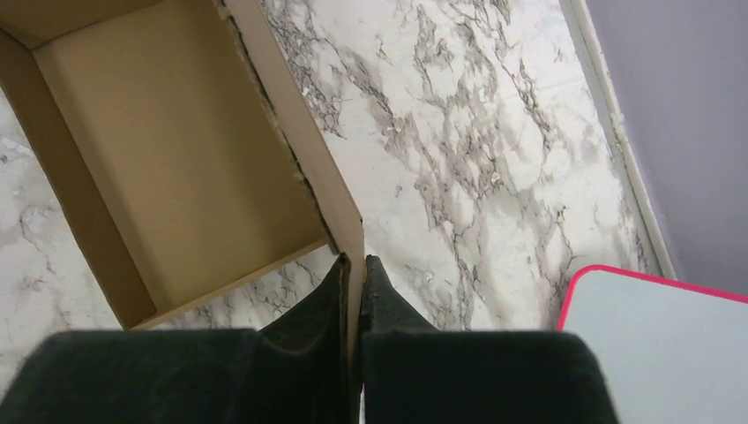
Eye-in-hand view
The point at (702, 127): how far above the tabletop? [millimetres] approximately 67 mm
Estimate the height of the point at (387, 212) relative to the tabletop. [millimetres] approximately 0 mm
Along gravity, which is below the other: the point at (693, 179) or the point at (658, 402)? the point at (693, 179)
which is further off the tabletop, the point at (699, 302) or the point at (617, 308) the point at (699, 302)
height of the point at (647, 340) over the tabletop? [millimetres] approximately 75 mm
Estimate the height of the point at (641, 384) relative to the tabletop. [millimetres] approximately 78 mm
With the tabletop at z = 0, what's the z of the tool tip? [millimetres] approximately 204 mm
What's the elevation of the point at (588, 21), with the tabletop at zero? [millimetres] approximately 0 mm
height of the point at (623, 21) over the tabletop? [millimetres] approximately 28 mm
